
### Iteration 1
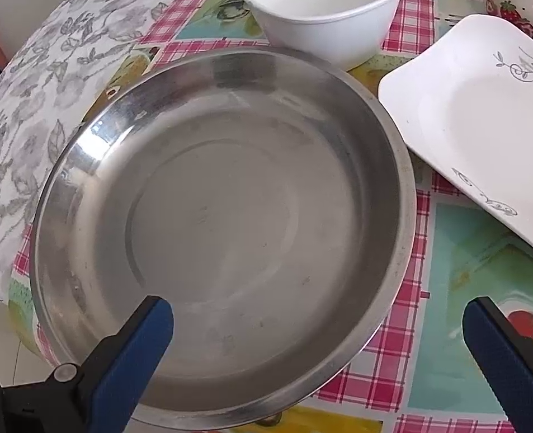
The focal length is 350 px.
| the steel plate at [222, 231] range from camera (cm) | 20.2 |
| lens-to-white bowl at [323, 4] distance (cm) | 26.2 |

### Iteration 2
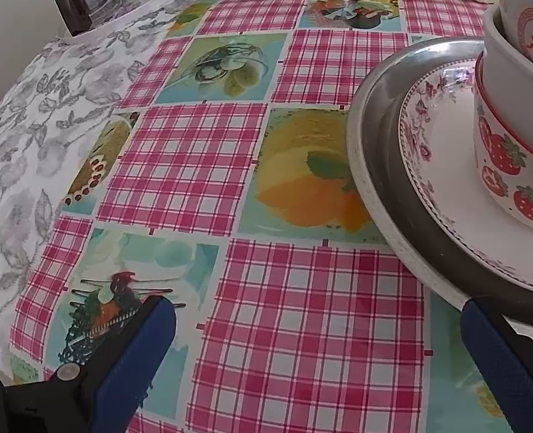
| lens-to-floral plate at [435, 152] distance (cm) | 18.5 |
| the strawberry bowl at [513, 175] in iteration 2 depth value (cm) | 12.4 |
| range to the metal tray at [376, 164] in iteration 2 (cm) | 16.3 |
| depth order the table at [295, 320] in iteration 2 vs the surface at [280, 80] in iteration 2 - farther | surface at [280, 80] in iteration 2 |
